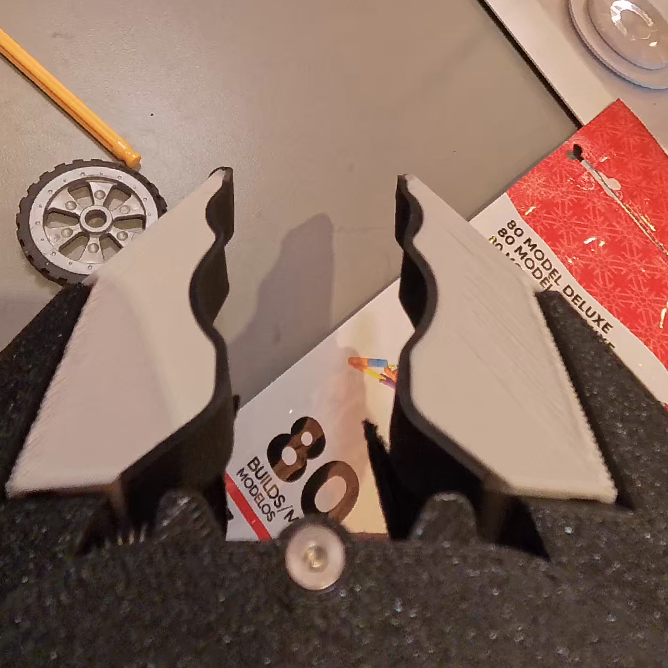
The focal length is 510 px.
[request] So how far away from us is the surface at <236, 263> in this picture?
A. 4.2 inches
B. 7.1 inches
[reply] B. 7.1 inches
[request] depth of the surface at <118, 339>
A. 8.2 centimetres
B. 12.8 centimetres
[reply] A. 8.2 centimetres
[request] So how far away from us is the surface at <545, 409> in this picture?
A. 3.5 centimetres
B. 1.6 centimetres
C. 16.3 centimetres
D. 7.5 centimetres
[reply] D. 7.5 centimetres
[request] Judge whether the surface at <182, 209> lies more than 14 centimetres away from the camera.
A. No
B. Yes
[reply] A. No
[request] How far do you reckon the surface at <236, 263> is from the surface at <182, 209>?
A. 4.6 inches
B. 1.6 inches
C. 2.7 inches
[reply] C. 2.7 inches
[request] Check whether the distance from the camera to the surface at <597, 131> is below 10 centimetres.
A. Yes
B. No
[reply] B. No
